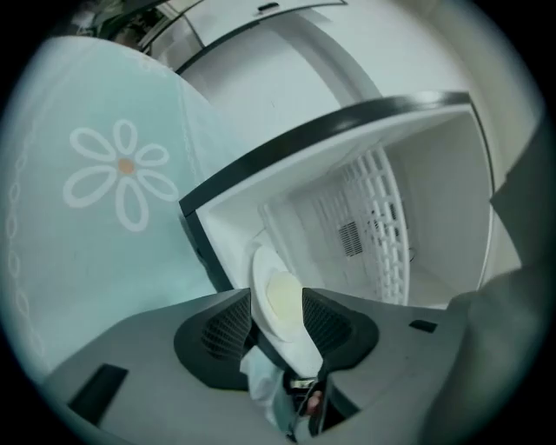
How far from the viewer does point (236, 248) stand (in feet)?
0.52

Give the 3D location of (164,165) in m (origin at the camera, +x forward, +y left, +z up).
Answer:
(0.147, 0.165, 0.083)

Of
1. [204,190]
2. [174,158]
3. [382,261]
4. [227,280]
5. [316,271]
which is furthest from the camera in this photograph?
[316,271]

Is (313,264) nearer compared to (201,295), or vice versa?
(201,295)

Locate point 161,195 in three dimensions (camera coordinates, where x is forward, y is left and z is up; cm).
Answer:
(13.3, 14.8, 3.5)

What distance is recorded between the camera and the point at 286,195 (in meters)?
0.31

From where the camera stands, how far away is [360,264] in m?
0.31

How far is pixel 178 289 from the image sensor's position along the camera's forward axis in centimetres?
11.5

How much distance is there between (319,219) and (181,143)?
13.17 inches

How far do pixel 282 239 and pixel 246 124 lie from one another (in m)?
0.65

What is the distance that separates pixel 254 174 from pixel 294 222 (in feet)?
0.74

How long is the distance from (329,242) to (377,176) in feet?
0.68

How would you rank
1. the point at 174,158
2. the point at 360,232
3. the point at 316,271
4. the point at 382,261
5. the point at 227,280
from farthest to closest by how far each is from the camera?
the point at 316,271 > the point at 360,232 > the point at 382,261 > the point at 174,158 > the point at 227,280

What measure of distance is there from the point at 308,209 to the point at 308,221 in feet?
0.09

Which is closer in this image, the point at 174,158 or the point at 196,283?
the point at 196,283

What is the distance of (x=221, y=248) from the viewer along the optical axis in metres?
0.14

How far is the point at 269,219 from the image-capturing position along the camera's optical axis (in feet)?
1.03

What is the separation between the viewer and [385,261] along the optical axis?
0.640ft

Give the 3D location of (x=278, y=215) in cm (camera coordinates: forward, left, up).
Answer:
(32.1, -0.2, 1.6)

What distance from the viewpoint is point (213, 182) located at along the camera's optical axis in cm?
11.8

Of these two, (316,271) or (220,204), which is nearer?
(220,204)

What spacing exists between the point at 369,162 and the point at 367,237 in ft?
0.59

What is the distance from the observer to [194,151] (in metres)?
0.22
